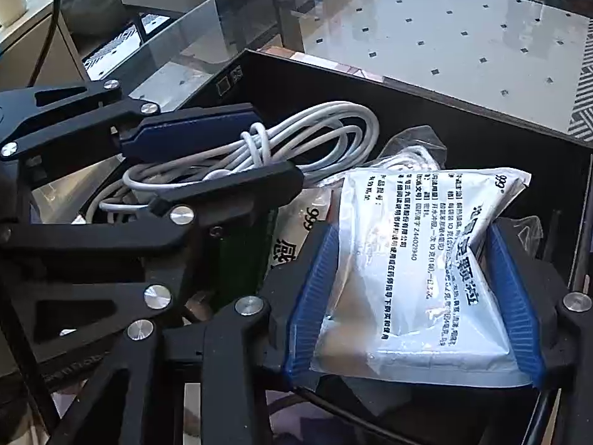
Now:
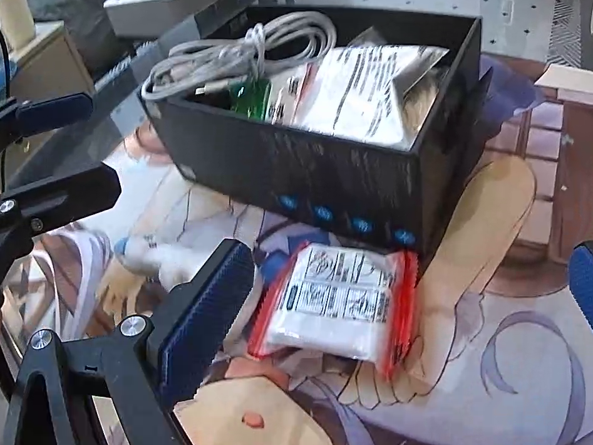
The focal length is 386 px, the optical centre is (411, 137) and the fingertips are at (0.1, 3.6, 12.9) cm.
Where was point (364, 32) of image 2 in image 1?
[412, 129]
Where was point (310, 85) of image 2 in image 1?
[334, 226]
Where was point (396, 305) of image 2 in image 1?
out of view
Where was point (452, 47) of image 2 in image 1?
[537, 172]
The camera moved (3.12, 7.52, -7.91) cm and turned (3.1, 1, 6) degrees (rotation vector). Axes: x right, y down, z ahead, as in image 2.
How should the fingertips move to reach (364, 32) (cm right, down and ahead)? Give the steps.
Same point in image 1: (412, 129)
Lens distortion: small
Corrected for the turn = (412, 129) rotated by (-3.1, -1, -6) degrees = (406, 150)
Disparity in y = 150 - 32 = 118 px
Pixels from centre = 150 - 137 = 13 px
Depth = (focal length × move down - pixels from centre × move ahead) / disparity = (386 × 7.52 - 13 × (-7.91)) / 118 = (2902.72 - (-102.83)) / 118 = 3005.55 / 118 = 25.5 cm
Right of the camera ≈ -3.2 cm
Down from the camera ≈ -7.2 cm
From the fingertips = (right, down, depth) - fingertips = (-3.2, -7.2, 25.5) - (0.1, 3.6, 12.9) = (-3.3, -10.8, 12.6) cm
If I closed now, would that point be between the fingertips? no
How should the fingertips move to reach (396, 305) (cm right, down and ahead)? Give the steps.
Same point in image 1: out of view, so can't triangulate
Depth ≈ 14.9 cm
Right of the camera ≈ -0.7 cm
Down from the camera ≈ 6.9 cm
From the fingertips = (right, down, depth) - fingertips = (-0.7, 6.9, 14.9) - (0.1, 3.6, 12.9) = (-0.8, 3.3, 2.0) cm
If I closed now, would that point be between the fingertips? no
